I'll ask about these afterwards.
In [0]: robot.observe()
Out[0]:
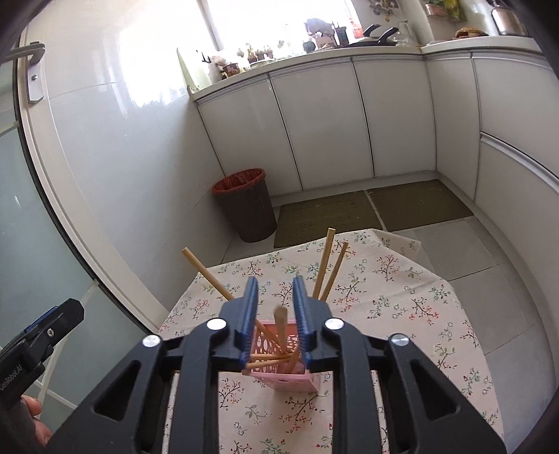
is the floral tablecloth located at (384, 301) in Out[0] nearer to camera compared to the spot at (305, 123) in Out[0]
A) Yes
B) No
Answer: A
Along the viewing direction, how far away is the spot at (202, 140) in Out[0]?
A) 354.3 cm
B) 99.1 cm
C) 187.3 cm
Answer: B
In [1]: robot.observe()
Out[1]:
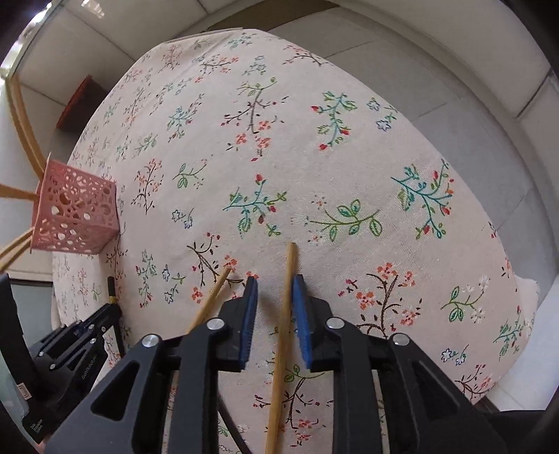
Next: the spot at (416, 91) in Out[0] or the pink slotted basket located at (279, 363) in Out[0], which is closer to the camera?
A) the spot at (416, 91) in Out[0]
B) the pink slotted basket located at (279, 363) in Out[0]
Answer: B
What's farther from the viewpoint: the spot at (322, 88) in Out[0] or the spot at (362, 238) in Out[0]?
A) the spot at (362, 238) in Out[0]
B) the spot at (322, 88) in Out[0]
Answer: B
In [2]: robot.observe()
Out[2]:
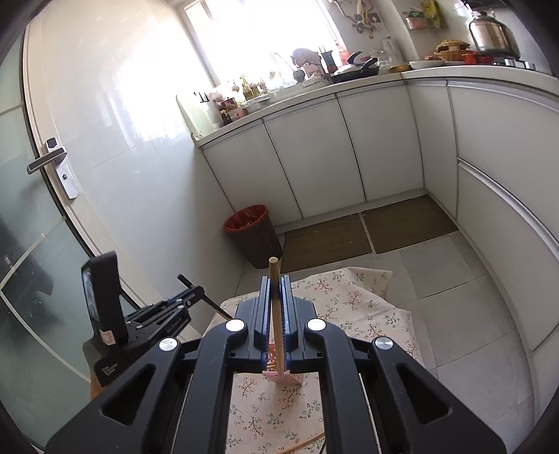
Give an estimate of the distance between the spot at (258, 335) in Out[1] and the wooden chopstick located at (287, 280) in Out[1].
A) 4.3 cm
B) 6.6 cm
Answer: A
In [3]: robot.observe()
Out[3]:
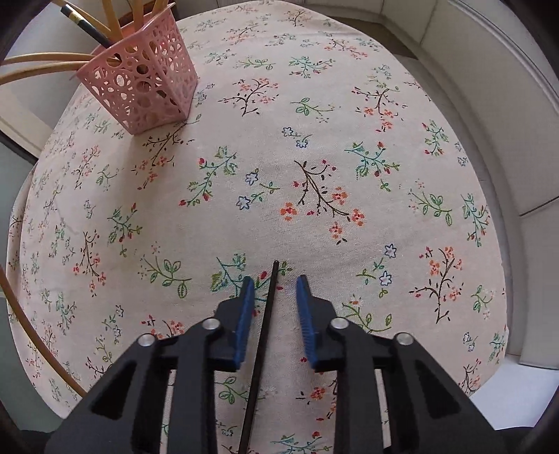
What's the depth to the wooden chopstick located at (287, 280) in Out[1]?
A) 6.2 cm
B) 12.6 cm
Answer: B
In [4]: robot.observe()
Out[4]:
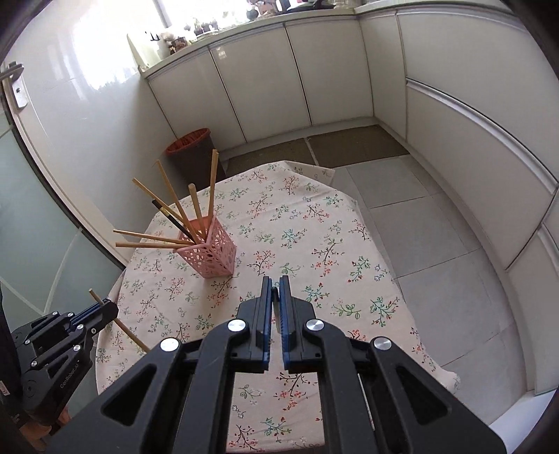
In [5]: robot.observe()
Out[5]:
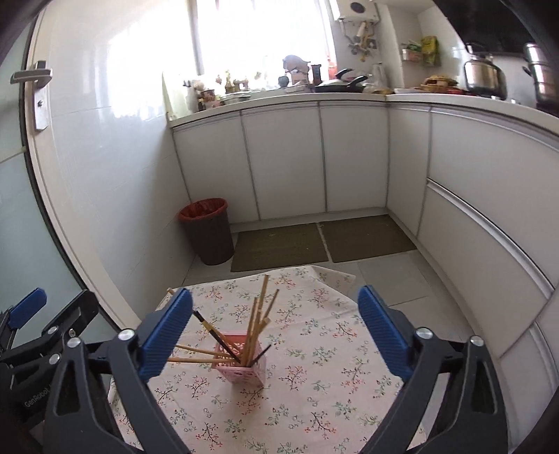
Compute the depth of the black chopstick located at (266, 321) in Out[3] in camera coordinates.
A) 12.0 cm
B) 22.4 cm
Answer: A
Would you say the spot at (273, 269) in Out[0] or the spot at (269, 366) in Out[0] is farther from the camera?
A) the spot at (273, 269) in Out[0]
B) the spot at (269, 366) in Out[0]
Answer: A
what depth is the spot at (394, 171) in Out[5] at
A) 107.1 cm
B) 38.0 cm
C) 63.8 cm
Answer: A
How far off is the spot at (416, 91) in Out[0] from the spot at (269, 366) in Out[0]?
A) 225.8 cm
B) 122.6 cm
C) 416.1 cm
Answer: B
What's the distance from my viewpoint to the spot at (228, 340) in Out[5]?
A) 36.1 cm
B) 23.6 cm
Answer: A
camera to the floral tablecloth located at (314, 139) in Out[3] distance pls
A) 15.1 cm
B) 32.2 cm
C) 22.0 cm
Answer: A
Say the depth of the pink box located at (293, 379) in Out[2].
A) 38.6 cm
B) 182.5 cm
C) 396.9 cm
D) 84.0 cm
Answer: A
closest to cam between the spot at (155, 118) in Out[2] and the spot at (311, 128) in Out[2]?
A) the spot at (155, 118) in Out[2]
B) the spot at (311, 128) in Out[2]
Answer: A
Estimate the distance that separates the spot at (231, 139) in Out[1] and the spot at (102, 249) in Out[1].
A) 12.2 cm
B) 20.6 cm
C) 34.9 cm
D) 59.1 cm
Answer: B
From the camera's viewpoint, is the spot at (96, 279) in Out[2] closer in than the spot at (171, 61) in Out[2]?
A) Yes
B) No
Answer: A
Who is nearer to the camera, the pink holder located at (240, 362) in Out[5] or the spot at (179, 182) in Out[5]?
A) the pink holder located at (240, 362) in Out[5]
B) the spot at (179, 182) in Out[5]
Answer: A
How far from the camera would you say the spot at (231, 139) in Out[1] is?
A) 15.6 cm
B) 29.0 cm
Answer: A
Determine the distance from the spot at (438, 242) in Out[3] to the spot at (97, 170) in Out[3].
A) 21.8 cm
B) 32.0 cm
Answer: B
